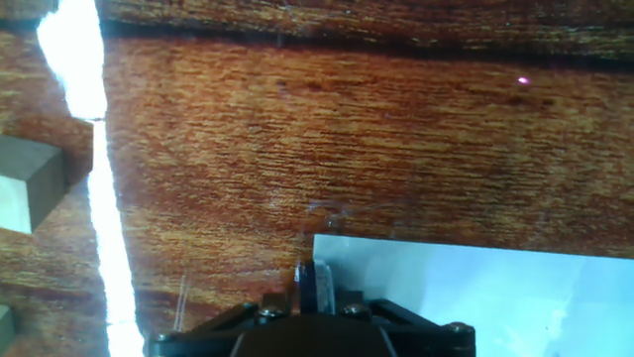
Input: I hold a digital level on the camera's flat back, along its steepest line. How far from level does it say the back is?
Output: 31°
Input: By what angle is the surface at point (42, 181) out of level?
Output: 90°
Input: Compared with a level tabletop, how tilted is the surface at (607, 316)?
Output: 1°
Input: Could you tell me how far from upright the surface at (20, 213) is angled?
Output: 86°
